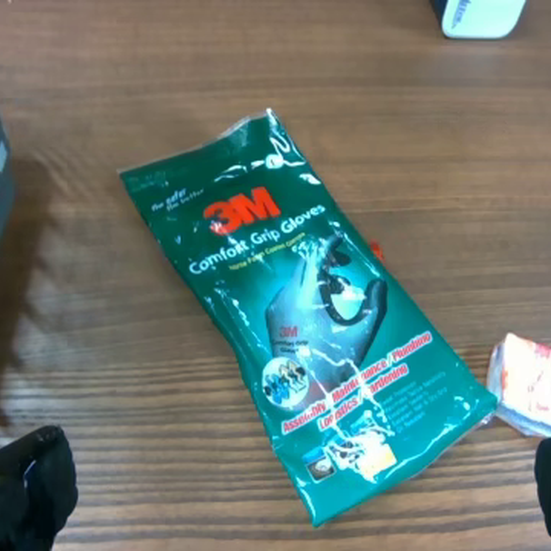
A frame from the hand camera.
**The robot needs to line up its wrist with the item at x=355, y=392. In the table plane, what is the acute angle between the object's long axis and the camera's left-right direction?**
60°

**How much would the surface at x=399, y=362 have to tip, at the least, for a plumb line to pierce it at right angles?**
5°

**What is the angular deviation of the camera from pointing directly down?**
29°

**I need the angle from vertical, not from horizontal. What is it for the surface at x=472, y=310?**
90°

